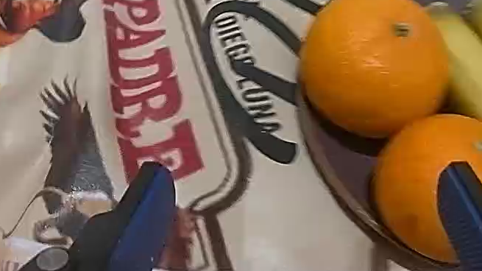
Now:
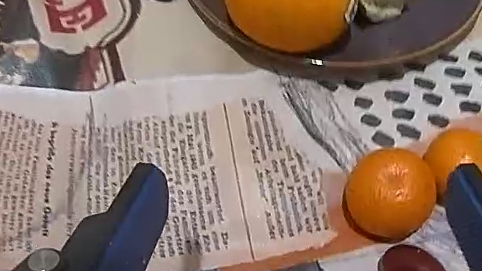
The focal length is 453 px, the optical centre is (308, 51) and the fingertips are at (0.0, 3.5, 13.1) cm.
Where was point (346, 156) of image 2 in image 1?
out of view
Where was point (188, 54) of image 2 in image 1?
[314, 244]
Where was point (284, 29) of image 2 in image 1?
[446, 236]
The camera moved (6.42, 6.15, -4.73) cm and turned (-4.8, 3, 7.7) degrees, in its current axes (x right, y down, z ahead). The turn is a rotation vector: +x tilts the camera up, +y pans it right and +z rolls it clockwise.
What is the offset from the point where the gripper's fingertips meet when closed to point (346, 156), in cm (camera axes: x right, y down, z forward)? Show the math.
Match in image 1: out of view, so can't triangulate
Depth by eye ≈ 20.1 cm
Right of the camera = (x - centre x) × depth / focal length = (346 - 308) × 20.1 / 453 = 1.7 cm
Down from the camera = (y - centre y) × depth / focal length = (156 - 51) × 20.1 / 453 = 4.7 cm
From the fingertips = (right, down, depth) - fingertips = (1.7, 4.7, 20.1) - (0.0, 3.5, 13.1) = (1.7, 1.2, 7.0) cm
Between the fingers? no
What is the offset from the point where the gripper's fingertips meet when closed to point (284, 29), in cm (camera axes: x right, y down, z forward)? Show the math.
Match in image 1: (446, 236)
Lens distortion: too large to triangulate
Depth by eye ≈ 20.3 cm
Right of the camera = (x - centre x) × depth / focal length = (284 - 308) × 20.3 / 453 = -1.1 cm
Down from the camera = (y - centre y) × depth / focal length = (29 - 51) × 20.3 / 453 = -1.0 cm
From the fingertips = (right, down, depth) - fingertips = (-1.1, -1.0, 20.3) - (0.0, 3.5, 13.1) = (-1.1, -4.5, 7.2) cm
Between the fingers? no
